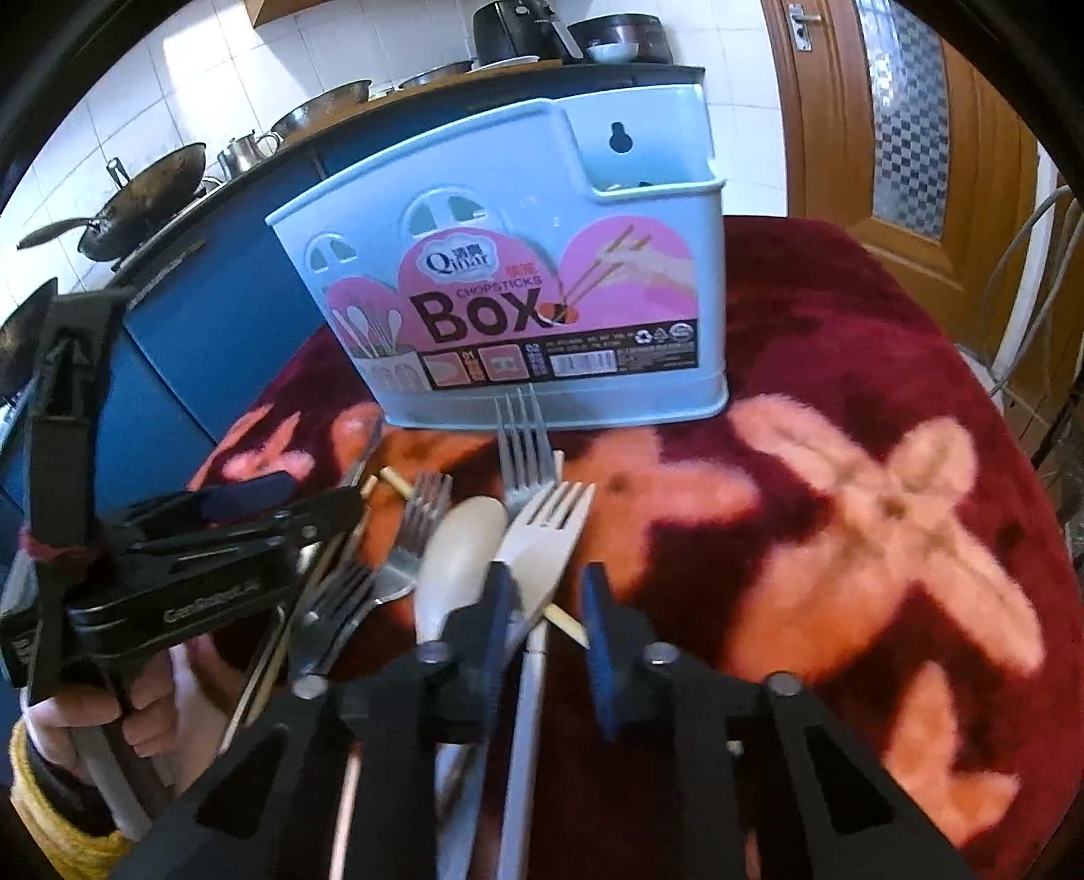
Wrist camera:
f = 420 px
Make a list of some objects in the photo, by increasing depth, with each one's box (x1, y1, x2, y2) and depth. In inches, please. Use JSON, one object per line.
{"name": "metal fork", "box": [289, 560, 375, 684], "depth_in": 5.4}
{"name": "spoon", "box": [413, 497, 507, 644], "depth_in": 5.4}
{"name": "metal fork", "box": [312, 472, 452, 675], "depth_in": 6.6}
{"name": "metal fork", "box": [495, 387, 557, 520], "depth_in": 6.7}
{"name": "blue kitchen cabinet", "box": [126, 152, 323, 440], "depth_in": 17.9}

